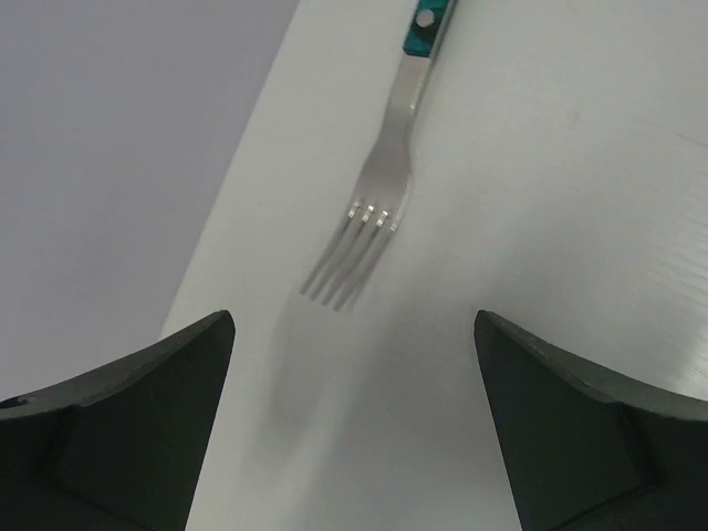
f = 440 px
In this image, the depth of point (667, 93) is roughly 5.1 inches.
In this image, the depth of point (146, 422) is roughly 3.6 inches.
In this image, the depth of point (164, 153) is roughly 7.7 inches.
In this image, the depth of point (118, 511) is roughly 3.2 inches.
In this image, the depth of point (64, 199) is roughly 6.8 inches.
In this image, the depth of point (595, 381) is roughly 3.4 inches.
